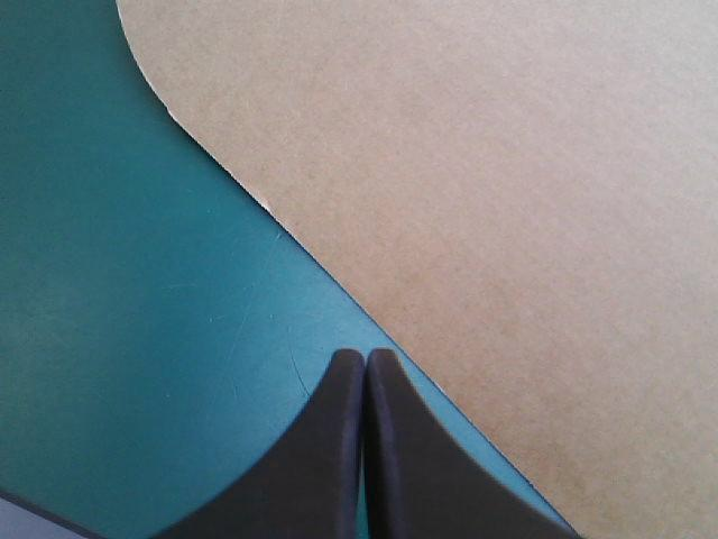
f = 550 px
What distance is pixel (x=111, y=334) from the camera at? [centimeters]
21.7 cm
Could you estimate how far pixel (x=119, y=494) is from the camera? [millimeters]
200 mm
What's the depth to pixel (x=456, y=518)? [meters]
0.063 m
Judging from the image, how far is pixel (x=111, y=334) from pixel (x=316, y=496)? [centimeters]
17.5 cm
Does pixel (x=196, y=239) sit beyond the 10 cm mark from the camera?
Yes
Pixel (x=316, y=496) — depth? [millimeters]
68 mm
